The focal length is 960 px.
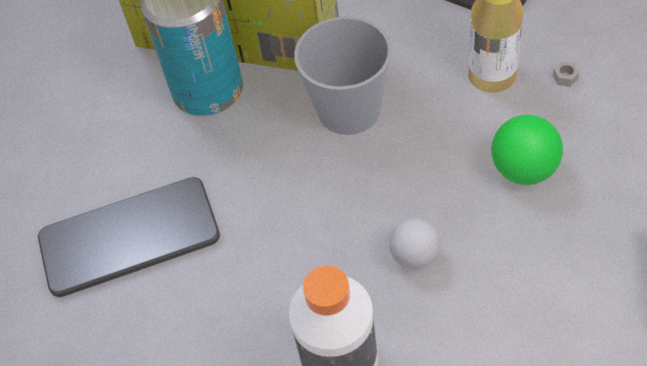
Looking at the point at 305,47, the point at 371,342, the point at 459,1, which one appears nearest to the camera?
the point at 371,342

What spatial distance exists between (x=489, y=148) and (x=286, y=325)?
0.232 metres

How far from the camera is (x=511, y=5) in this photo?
0.769 meters

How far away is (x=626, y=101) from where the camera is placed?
0.824 metres

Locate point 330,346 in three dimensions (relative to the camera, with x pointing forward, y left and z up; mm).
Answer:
(630, -5, -108)

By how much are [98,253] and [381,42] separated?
291mm

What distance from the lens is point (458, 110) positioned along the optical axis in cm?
83.6

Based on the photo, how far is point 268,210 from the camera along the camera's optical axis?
79.4cm

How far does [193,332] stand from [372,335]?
15.6 cm

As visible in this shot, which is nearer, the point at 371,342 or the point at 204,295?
the point at 371,342

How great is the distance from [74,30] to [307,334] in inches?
17.99

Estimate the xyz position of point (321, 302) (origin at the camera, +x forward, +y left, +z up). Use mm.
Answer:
(611, 1, -76)

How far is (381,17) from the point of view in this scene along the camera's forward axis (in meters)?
0.907

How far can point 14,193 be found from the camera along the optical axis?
829 mm

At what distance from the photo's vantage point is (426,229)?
72.6 cm

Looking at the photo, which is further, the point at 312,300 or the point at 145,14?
the point at 145,14

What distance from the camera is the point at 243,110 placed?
2.817ft
